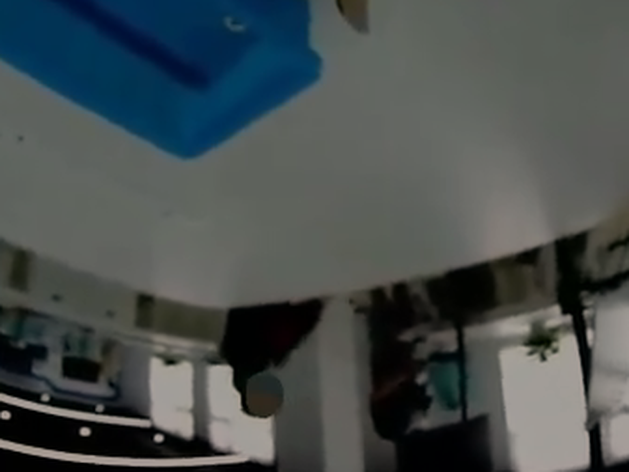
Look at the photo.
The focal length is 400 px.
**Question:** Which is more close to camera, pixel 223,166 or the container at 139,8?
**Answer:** the container at 139,8

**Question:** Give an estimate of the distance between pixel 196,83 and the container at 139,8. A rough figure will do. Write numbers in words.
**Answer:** seven centimetres

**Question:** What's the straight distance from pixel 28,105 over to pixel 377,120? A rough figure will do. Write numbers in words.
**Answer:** thirty-one centimetres

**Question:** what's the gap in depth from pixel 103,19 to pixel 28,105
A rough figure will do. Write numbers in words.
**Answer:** eight centimetres

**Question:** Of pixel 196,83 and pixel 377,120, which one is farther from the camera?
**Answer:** pixel 377,120

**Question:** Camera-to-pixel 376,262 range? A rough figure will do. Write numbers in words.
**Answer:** sixty-five centimetres

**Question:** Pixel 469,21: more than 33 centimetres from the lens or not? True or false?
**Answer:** false

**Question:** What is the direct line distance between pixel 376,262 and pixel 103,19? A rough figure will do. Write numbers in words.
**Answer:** fifty-four centimetres

